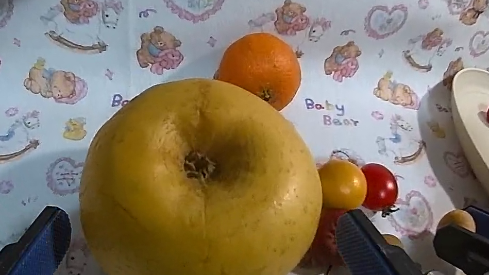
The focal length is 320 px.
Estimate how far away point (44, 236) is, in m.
0.089
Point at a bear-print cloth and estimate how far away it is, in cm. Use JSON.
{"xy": [57, 26], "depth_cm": 18.4}
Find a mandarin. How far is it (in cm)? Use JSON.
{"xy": [258, 63], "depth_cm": 17.3}
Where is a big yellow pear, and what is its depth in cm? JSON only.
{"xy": [201, 196], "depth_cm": 8.4}
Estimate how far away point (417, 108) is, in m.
0.218
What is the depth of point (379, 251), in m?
0.078
